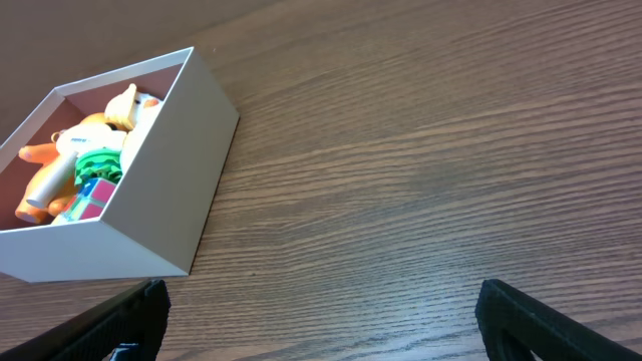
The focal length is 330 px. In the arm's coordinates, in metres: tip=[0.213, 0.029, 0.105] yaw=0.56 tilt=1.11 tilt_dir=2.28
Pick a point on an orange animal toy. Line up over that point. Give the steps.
Orange animal toy: pixel (41, 153)
Where the gripper would land: below the picture
Offset right in the picture ≈ -0.293 m
Offset up in the picture ≈ 0.176 m
Picture right, in the arm's axes = (cos(yaw), sin(yaw)) = (cos(0.56), sin(0.56)) = (0.847, 0.531)
Picture up, in the arm's axes = (-sin(yaw), cos(yaw)) = (-0.531, 0.847)
Move = offset right × picture right + offset up × picture up = -0.293 × (0.847, 0.531) + 0.176 × (-0.531, 0.847) = (-0.342, -0.007) m
Goal = tip + move = (0.213, 0.029) + (-0.342, -0.007) = (-0.129, 0.022) m
Distance to move = √((-0.342)² + (-0.007)²) = 0.342 m
Lined up already (within 0.02 m)? 0.342 ≥ 0.02, so no
